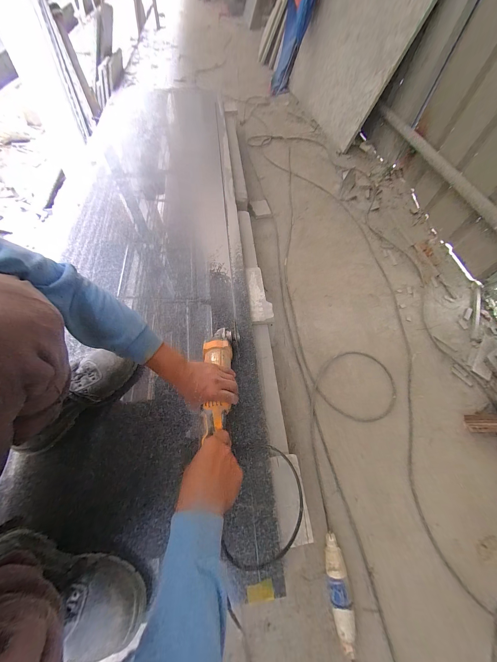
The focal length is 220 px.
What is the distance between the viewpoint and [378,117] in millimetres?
1657

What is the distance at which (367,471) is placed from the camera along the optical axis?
0.687 m

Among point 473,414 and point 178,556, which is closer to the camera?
point 178,556

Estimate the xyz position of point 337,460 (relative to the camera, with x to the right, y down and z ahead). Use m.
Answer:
(0.283, 0.412, 0.693)

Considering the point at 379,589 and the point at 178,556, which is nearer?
the point at 178,556

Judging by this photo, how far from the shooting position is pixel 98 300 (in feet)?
1.146

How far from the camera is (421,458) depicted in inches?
27.66

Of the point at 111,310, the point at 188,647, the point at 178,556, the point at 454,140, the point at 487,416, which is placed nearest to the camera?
the point at 188,647

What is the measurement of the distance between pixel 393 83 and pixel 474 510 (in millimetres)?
2504

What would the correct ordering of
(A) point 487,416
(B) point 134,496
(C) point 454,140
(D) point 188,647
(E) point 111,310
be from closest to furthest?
(D) point 188,647, (E) point 111,310, (B) point 134,496, (A) point 487,416, (C) point 454,140

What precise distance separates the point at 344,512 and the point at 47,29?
314.3 cm

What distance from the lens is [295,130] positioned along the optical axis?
1.833 metres

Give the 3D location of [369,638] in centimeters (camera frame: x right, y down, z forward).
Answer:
(28.5, 72.3, 51.2)

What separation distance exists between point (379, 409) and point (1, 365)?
0.909 meters

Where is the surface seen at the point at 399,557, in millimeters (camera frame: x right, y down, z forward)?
(406, 608, 584)

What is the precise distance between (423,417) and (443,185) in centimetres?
131.9

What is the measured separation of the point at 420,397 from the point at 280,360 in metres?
0.528

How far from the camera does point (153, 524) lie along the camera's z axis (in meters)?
0.446

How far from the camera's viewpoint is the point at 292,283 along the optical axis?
1.028 m

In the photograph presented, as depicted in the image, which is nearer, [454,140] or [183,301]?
[183,301]

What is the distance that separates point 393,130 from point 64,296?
7.659 feet

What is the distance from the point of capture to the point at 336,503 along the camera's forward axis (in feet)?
2.058

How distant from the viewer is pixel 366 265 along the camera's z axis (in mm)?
1095
